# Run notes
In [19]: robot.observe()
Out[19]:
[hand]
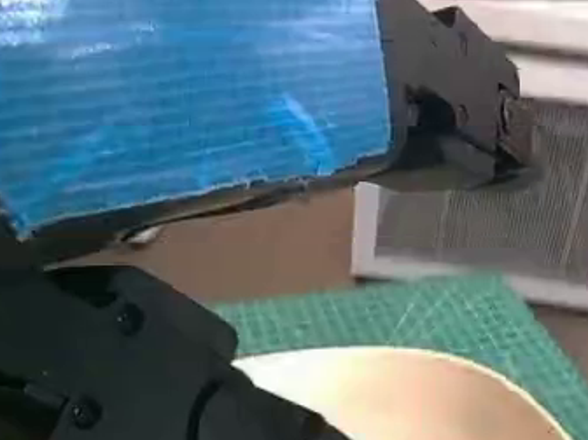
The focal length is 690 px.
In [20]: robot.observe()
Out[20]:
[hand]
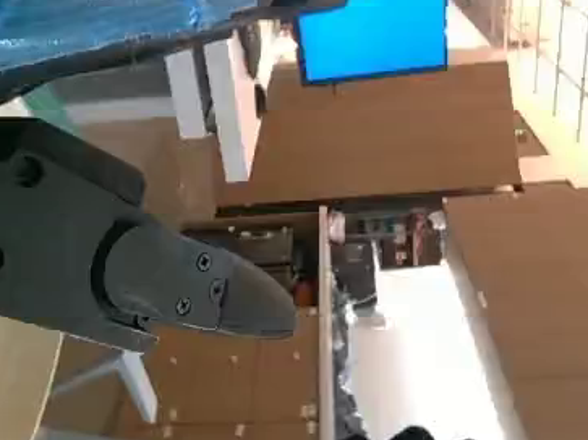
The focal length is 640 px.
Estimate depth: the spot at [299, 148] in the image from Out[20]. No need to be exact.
~361 centimetres

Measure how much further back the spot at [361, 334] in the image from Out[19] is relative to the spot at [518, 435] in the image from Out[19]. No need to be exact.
~14 centimetres

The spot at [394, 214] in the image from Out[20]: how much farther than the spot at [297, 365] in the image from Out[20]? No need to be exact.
~105 centimetres

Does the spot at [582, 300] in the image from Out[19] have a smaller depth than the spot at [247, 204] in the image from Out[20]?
Yes

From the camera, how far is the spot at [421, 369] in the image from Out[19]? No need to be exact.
~32 centimetres

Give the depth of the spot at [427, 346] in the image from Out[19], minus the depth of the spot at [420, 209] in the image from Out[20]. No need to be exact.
-303 centimetres

